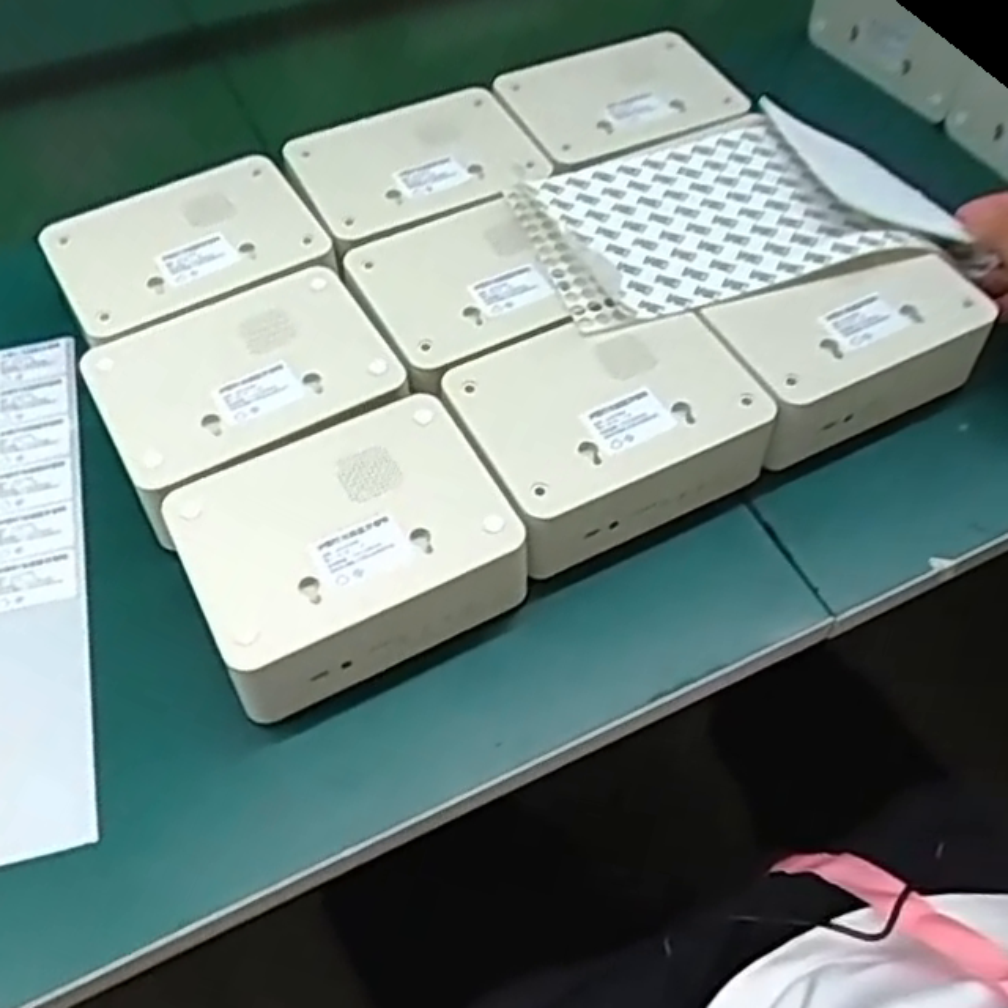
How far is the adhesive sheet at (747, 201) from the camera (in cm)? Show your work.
Opposite edges: (536, 261), (934, 201)
True size ≈ 23.2 cm
Size in the image = sqrt((934 - 536)^2 + (261 - 201)^2) = 402 px
Focal length ≈ 1000 px
Depth = focal length * true size / size in the image = 1000 * 23.2 / 402 = 57.7 cm
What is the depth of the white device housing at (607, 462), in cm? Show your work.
Opposite edges: (496, 479), (741, 365)
True size ≈ 13.8 cm
Size in the image = sqrt((741 - 496)^2 + (479 - 365)^2) = 270 px
Depth = focal length * true size / size in the image = 1000 * 13.8 / 270 = 51.1 cm
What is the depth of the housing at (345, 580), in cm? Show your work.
Opposite edges: (204, 619), (501, 489)
True size ≈ 15.1 cm
Size in the image = sqrt((501 - 204)^2 + (619 - 489)^2) = 324 px
Depth = focal length * true size / size in the image = 1000 * 15.1 / 324 = 46.6 cm
